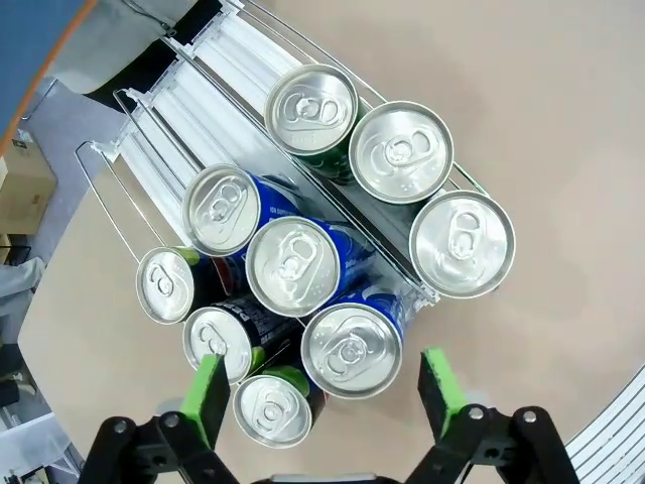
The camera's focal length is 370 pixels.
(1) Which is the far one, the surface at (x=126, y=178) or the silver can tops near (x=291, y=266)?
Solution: Farther: the surface at (x=126, y=178)
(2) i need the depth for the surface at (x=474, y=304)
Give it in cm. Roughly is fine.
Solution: Estimated at 29 cm.
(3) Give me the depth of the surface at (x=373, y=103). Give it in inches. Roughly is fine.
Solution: It's roughly 12 in from the lens.
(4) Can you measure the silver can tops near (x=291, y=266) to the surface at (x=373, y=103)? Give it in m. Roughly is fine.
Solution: approx 0.20 m
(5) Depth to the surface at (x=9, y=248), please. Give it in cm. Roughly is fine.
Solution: About 151 cm.
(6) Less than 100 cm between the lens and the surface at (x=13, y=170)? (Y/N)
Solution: N
